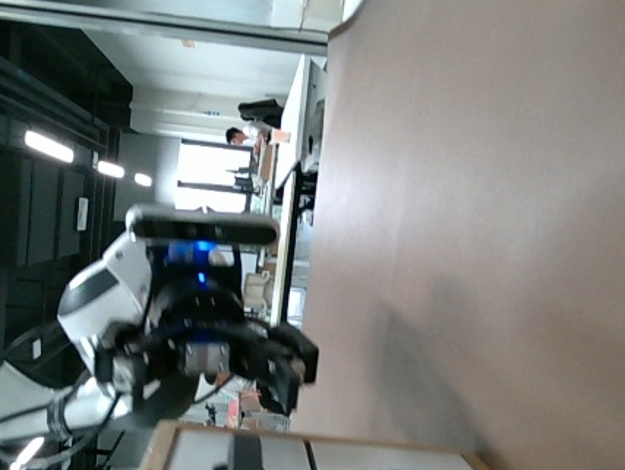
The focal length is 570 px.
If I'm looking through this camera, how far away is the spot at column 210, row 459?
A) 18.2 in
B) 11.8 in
B)
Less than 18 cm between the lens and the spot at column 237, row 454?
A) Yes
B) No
B)
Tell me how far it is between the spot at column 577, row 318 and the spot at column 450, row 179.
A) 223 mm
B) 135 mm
A)
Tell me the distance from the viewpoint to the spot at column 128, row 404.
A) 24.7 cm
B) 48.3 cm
B)
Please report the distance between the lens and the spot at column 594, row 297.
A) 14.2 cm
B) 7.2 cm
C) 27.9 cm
C)
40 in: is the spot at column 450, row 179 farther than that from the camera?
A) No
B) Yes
A)
